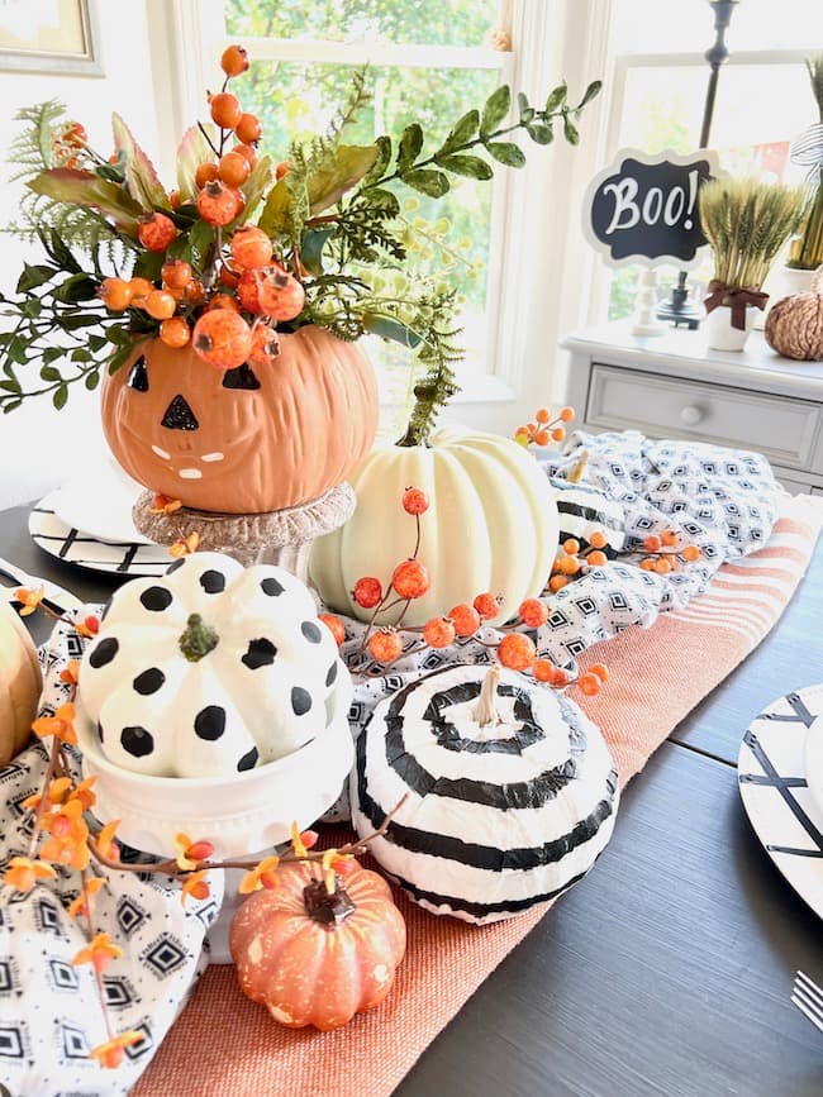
Question: How much distance separates the camera from the white ceramic bowl at column 226, row 799 in centimetres? Round it. Say it as you would aloud.
Answer: Seventy-one centimetres

Question: Which lies at a shorter distance from the camera: the white plate at column 93, row 547 or the white pumpkin at column 209, row 669?
Answer: The white pumpkin

Question: Between the point at column 280, row 494 and the black and white striped pumpkin at column 483, row 792, which is further from where the shot was taken?
Answer: The point at column 280, row 494

Question: Taking 200 centimetres as the threshold, is the carved jack-o-lantern pumpkin at column 242, row 424 beyond it from the camera? (Y/N)
Answer: N

